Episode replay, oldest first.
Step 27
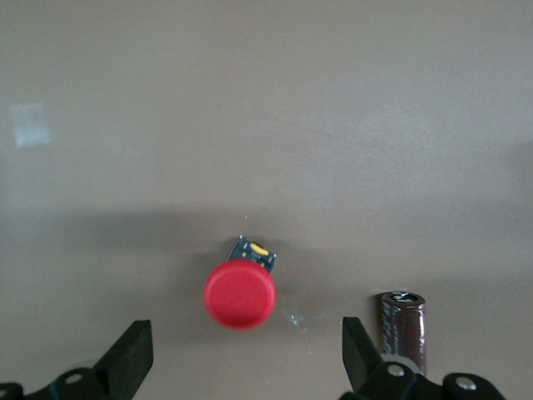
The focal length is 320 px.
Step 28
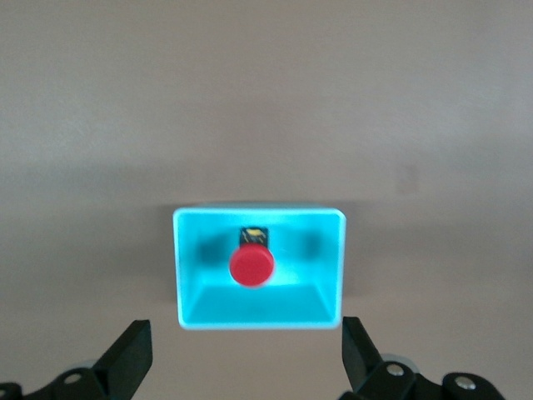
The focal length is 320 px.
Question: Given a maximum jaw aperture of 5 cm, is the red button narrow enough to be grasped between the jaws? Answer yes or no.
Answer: Yes

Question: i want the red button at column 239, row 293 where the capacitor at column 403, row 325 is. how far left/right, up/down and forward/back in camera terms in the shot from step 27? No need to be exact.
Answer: Right 11 cm / down 4 cm / forward 6 cm

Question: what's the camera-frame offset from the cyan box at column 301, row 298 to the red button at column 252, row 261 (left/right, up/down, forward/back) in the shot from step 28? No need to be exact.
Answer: Left 5 cm / up 5 cm / back 8 cm

